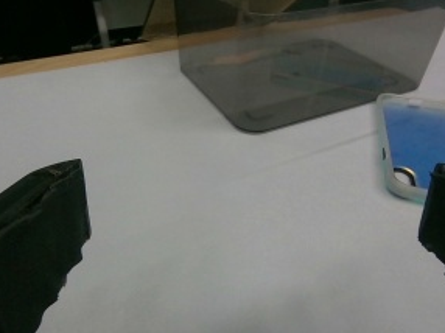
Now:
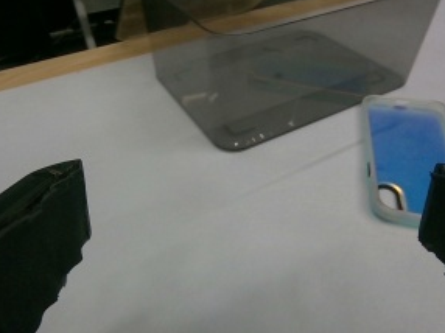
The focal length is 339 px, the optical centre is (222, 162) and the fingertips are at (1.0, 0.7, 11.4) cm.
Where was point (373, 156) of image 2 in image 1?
[388, 144]
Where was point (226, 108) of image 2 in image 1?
[247, 96]
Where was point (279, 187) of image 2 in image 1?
[297, 165]
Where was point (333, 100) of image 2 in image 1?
[349, 97]
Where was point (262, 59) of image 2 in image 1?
[282, 60]
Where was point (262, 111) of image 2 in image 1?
[281, 102]
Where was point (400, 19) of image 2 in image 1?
[412, 33]
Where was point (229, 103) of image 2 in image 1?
[250, 93]
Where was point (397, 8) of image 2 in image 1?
[409, 24]
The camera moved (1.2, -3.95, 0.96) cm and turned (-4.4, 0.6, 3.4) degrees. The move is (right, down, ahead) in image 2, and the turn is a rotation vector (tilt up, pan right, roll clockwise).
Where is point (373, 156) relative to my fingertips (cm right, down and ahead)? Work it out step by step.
Same point in image 1: (388, 144)
Lens distortion: small
Corrected for the turn = (388, 144) rotated by (4.4, -0.6, -3.4) degrees = (383, 108)
Parallax in y = 108 - 156 = -48 px
Pixels from centre = 108 - 162 = -54 px
Depth = (focal length * move down - pixels from centre * move ahead) / parallax = (339 * (-3.95) - (-54) * 0.96) / (-48) = (-1339.05 - (-51.84)) / (-48) = -1287.21 / (-48) = 26.8 cm
Right of the camera = (x - centre x) * depth / focal length = (373 - 222) * 26.8 / 339 = 11.9 cm
Down from the camera = (y - centre y) * depth / focal length = (156 - 162) * 26.8 / 339 = -0.5 cm
Offset = (right, down, depth) - fingertips = (11.9, -0.5, 26.8) - (1.0, 0.7, 11.4) = (10.9, -1.2, 15.4) cm
If I closed now, would that point be between the fingertips? no
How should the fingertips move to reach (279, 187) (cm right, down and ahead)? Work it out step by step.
Same point in image 1: (297, 165)
Lens distortion: small
Corrected for the turn = (297, 165) rotated by (4.4, -0.6, -3.4) degrees = (293, 135)
Parallax in y = 135 - 187 = -52 px
Pixels from centre = 135 - 162 = -27 px
Depth = (focal length * move down - pixels from centre * move ahead) / parallax = (339 * (-3.95) - (-27) * 0.96) / (-52) = (-1339.05 - (-25.92)) / (-52) = -1313.13 / (-52) = 25.3 cm
Right of the camera = (x - centre x) * depth / focal length = (279 - 222) * 25.3 / 339 = 4.3 cm
Down from the camera = (y - centre y) * depth / focal length = (187 - 162) * 25.3 / 339 = 1.9 cm
Offset = (right, down, depth) - fingertips = (4.3, 1.9, 25.3) - (1.0, 0.7, 11.4) = (3.3, 1.2, 13.9) cm
If I closed now, would that point be between the fingertips? no
